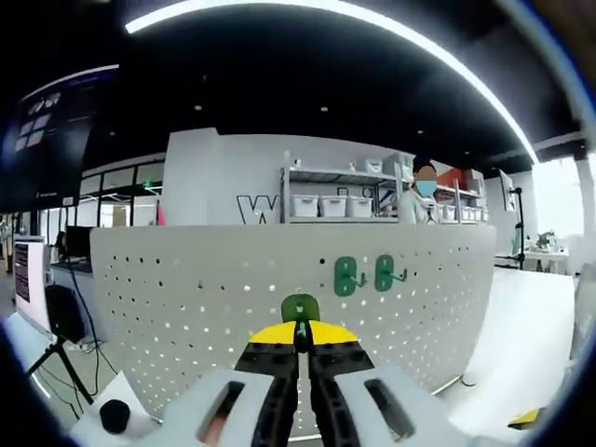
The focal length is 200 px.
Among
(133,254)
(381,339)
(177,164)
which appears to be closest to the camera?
(133,254)

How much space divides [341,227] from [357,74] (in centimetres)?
234.9

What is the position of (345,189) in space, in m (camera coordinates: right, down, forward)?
(0.705, -0.612, 2.913)

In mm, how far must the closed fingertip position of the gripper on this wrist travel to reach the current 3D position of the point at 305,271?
75

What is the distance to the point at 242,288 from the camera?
0.621ft

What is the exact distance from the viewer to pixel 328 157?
282.6 cm

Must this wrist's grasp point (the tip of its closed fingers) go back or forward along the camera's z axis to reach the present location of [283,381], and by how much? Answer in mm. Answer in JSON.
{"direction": "back", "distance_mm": 71}

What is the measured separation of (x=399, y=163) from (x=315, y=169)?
49.19 inches

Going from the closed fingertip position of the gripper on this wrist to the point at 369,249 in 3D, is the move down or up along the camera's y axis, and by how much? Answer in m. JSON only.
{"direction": "up", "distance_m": 0.029}

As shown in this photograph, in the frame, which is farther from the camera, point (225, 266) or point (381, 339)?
point (381, 339)

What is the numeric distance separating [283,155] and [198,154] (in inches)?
48.61

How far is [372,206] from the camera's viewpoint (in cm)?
299.9

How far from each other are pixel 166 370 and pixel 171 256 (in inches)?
6.71

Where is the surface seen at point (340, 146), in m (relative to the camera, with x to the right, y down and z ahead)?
(0.639, -1.304, 2.867)

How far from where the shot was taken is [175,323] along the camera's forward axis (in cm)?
17.7

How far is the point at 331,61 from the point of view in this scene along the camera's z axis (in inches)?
59.33

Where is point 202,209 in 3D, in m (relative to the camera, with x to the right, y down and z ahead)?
(-1.281, -0.272, 2.375)

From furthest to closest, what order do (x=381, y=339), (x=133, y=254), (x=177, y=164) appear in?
(x=177, y=164) > (x=381, y=339) > (x=133, y=254)

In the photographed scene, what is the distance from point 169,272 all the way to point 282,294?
12.6 cm

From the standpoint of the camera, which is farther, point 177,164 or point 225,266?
point 177,164

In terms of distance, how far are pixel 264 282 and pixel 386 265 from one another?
0.454 feet

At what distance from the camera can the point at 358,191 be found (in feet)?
9.740

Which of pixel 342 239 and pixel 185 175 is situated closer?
pixel 342 239

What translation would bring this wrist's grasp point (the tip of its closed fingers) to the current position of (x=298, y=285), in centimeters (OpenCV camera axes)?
(0.1, 0.7, 7.3)

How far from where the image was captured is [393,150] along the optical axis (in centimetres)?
309.9

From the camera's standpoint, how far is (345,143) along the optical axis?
288.8cm

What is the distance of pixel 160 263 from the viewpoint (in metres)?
0.176
